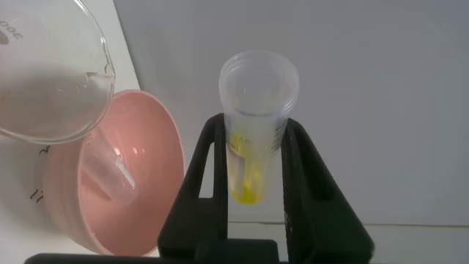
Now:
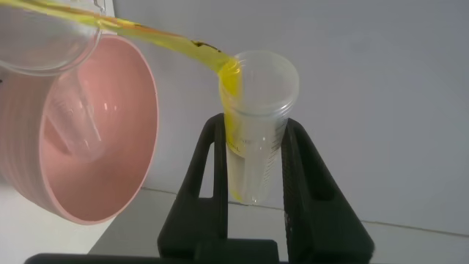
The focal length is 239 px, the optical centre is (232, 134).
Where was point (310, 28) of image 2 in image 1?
[306, 39]
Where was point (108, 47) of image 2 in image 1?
[126, 102]
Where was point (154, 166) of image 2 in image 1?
hidden
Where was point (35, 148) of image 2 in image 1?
[76, 200]
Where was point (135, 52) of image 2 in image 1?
[149, 100]
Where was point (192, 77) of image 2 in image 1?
[207, 109]
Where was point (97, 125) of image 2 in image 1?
[129, 170]
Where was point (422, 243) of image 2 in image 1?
out of view
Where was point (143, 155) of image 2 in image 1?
[173, 190]
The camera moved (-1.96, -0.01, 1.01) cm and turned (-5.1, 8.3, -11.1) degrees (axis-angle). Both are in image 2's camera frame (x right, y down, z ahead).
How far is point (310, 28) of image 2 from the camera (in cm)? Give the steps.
Match in image 1: (306, 39)
Lens distortion: small
Without the rotation = (306, 39) rotated by (5.1, -8.3, 11.1) degrees = (290, 31)
Disparity in x = 290 - 310 = -20 px
Pixels from centre = 290 - 232 = 58 px
Depth = (focal length * move right - pixels from centre * move ahead) / disparity = (239 * (-1.96) - 58 * 1.01) / (-20) = (-468.44 - 58.58) / (-20) = -527.02 / (-20) = 26.4 cm
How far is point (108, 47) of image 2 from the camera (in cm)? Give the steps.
Match in image 1: (126, 102)
Lens distortion: small
Without the rotation = (126, 102) rotated by (5.1, -8.3, 11.1) degrees = (90, 51)
Disparity in x = 90 - 108 = -18 px
Pixels from centre = 90 - 232 = -142 px
Depth = (focal length * move right - pixels from centre * move ahead) / disparity = (239 * (-1.96) - (-142) * 1.01) / (-18) = (-468.44 - (-143.42)) / (-18) = -325.02 / (-18) = 18.1 cm
